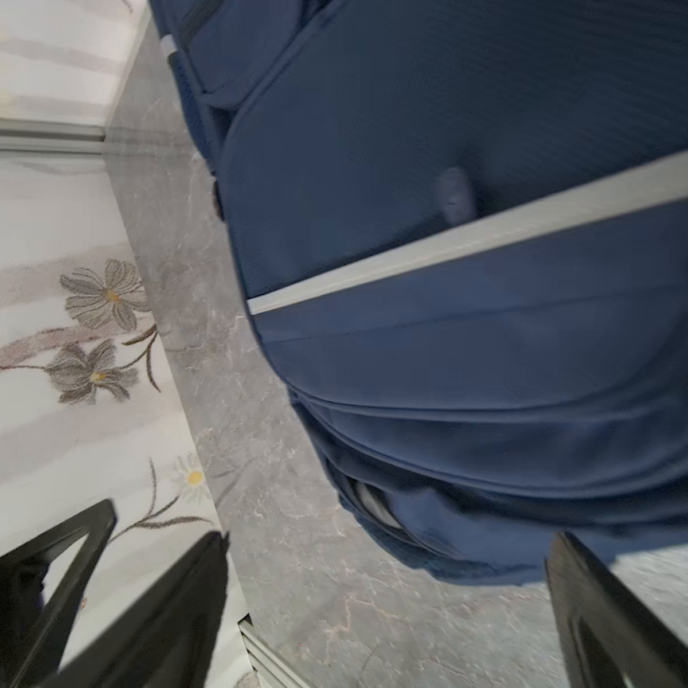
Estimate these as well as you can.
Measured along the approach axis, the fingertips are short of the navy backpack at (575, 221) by 4 centimetres.
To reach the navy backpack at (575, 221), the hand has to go right.
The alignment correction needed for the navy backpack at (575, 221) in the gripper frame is 5 centimetres to the right and 7 centimetres up.
